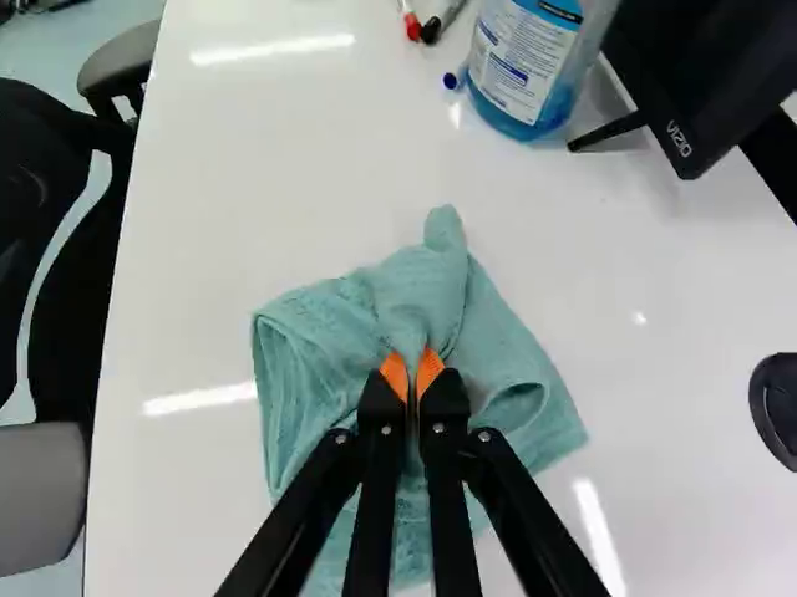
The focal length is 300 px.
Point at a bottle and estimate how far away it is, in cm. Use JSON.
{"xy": [536, 49], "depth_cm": 21.6}
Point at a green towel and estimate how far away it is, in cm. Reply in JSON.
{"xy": [319, 338], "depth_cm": 17.7}
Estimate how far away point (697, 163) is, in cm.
20.6
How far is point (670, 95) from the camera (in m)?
0.215
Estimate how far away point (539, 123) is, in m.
0.263
